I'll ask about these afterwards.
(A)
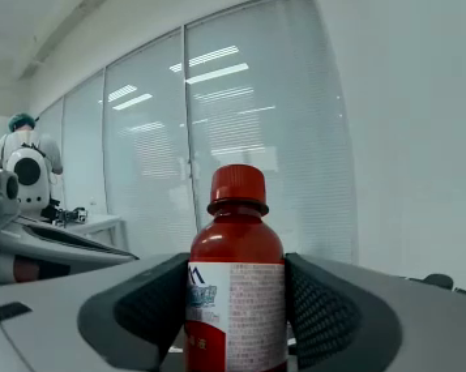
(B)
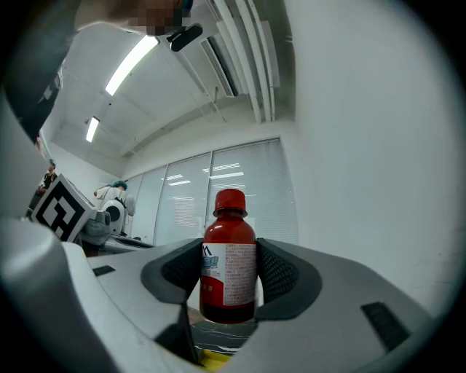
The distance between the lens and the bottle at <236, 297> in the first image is 8.7 centimeters.
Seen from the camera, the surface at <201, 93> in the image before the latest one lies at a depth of 137.0 centimeters.
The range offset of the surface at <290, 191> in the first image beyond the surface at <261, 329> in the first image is 112.1 centimeters.
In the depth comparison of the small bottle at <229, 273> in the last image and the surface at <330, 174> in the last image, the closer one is the small bottle at <229, 273> in the last image.
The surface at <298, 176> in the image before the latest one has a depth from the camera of 118.0 centimeters.
